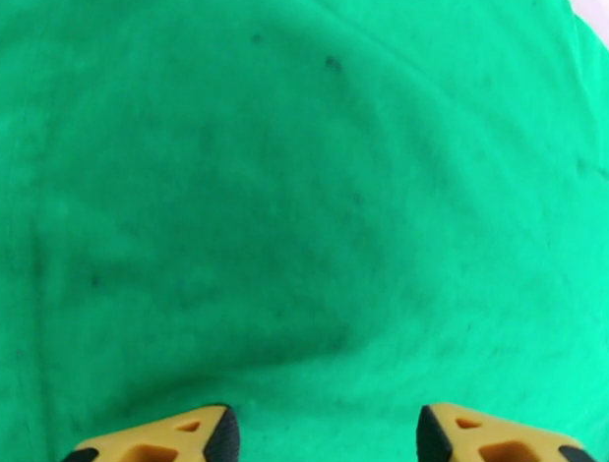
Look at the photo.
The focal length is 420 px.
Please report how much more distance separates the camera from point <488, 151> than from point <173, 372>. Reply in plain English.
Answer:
Roughly 3.5 cm.
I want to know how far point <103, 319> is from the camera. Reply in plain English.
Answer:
Around 7.7 cm.
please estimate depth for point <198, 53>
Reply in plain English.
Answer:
Roughly 8.1 cm.
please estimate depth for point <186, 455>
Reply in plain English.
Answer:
I'd estimate 6.5 cm.
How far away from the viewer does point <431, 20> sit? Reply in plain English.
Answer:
It's 10.6 cm away.
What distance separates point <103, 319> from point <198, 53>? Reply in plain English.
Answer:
Approximately 6.0 cm.
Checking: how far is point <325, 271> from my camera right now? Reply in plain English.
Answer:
About 9.7 cm.
